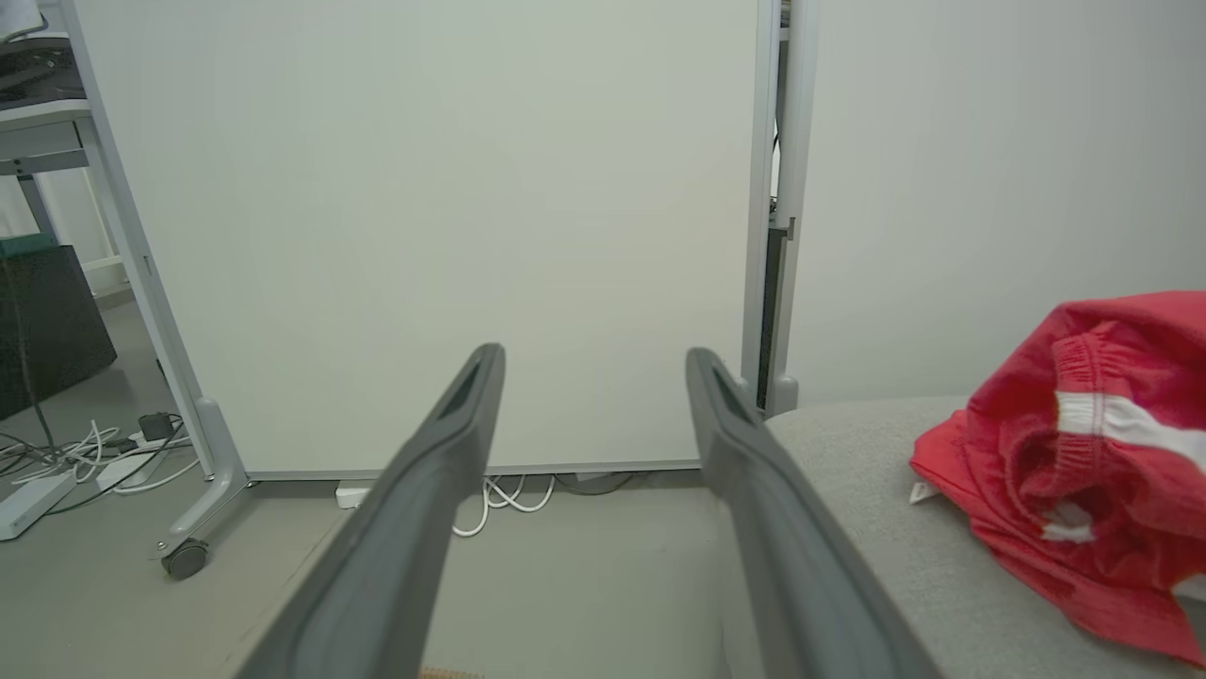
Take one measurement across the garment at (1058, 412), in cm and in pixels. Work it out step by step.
Real span ≈ 16.1 cm
Edge pixels: (1058, 307), (1058, 605)
Span in the image = 605 − 307 = 298 px
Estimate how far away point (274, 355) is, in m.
0.778
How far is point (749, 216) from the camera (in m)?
0.667
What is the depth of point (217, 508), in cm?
80.5
